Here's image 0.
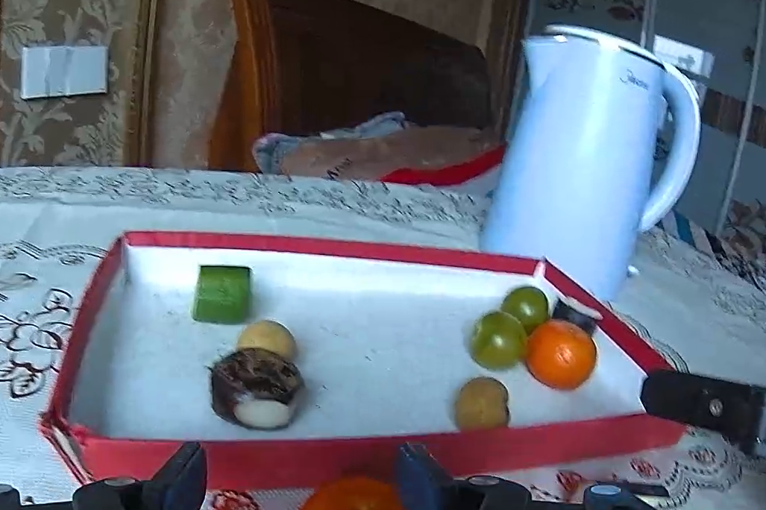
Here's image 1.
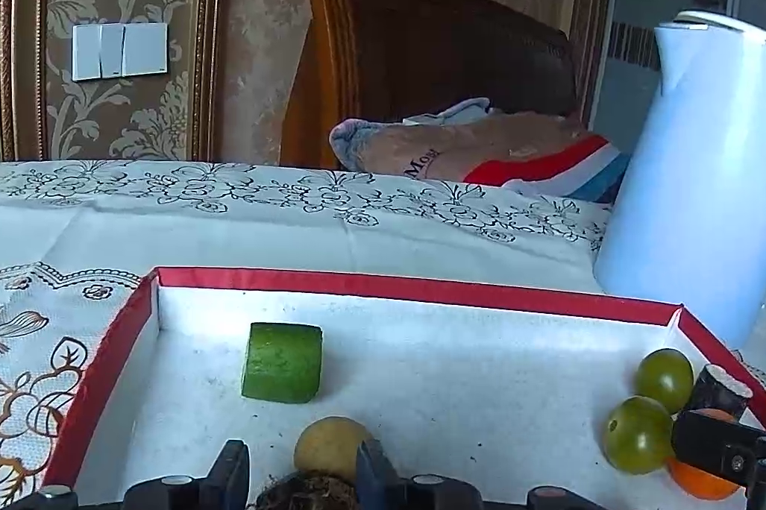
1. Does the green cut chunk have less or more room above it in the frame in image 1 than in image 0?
more
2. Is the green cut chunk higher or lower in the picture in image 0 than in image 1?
higher
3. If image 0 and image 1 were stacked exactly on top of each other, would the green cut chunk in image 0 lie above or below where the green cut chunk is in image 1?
above
